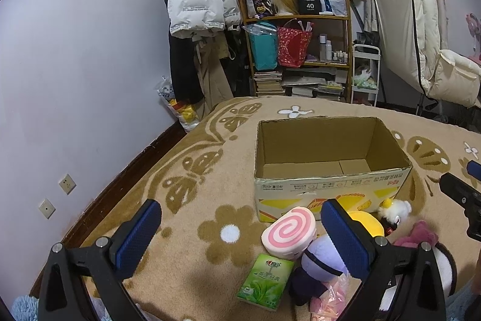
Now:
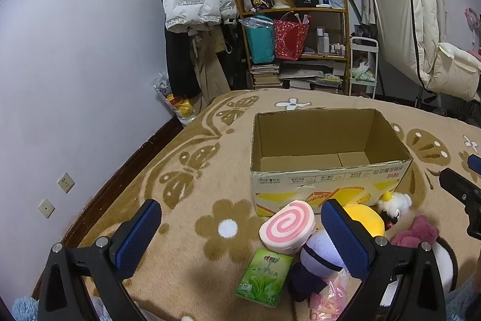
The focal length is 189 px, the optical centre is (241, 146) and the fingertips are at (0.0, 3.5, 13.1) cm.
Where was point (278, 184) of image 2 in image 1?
[281, 190]
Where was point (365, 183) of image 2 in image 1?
[365, 190]
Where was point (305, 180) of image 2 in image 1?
[307, 187]
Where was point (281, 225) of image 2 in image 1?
[283, 230]
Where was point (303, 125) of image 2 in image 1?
[305, 133]
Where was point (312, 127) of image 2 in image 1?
[314, 135]
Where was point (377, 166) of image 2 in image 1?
[377, 173]
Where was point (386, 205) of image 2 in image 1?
[386, 211]
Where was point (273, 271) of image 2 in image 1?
[274, 275]
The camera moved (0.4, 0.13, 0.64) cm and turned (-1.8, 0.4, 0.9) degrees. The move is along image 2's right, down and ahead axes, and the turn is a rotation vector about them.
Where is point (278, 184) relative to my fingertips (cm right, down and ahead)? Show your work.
In image 1: (281, 190)
Lens distortion: small
With the camera's turn undone = (281, 190) rotated by (1.8, -0.4, -0.9) degrees = (280, 183)
Shift in x = 280 - 278 = 2 px, too small to triangulate
Depth by eye ≈ 23.2 cm
Right of the camera = (x - centre x) · depth / focal length = (278 - 241) · 23.2 / 189 = 4.5 cm
Down from the camera = (y - centre y) · depth / focal length = (184 - 146) · 23.2 / 189 = 4.7 cm
From the fingertips = (right, down, depth) - fingertips = (4.5, 4.7, 23.2) - (0.0, 3.5, 13.1) = (4.5, 1.2, 10.1) cm
Between the fingers? no
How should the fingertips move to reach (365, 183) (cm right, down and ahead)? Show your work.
In image 1: (365, 190)
Lens distortion: too large to triangulate
Depth by eye ≈ 22.4 cm
Right of the camera ≈ 17.6 cm
Down from the camera ≈ 5.4 cm
From the fingertips = (right, down, depth) - fingertips = (17.6, 5.4, 22.4) - (0.0, 3.5, 13.1) = (17.6, 1.9, 9.3) cm
Between the fingers? no
